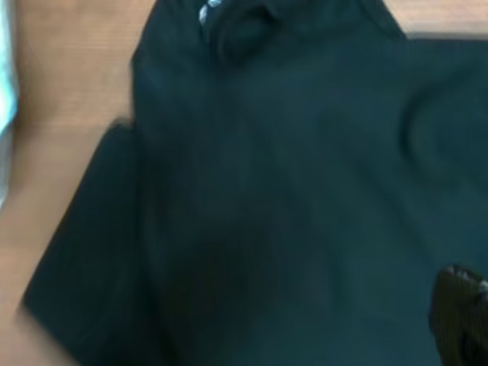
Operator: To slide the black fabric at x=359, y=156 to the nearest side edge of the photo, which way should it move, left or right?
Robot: Right.
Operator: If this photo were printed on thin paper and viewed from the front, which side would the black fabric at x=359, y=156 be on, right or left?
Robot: Right.
